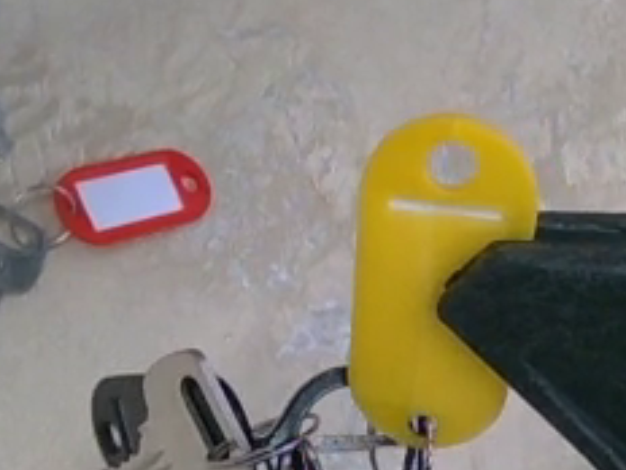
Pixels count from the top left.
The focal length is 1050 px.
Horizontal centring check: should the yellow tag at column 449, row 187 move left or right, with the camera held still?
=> Left
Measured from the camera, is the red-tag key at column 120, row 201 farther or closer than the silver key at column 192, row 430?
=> Farther
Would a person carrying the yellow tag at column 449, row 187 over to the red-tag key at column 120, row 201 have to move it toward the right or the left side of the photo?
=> Left
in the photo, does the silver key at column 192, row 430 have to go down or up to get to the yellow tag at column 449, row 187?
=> Up
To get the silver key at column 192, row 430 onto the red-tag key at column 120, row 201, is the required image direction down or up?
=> Up
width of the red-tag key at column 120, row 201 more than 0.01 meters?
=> Yep
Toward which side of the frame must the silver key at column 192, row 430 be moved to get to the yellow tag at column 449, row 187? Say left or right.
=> Right
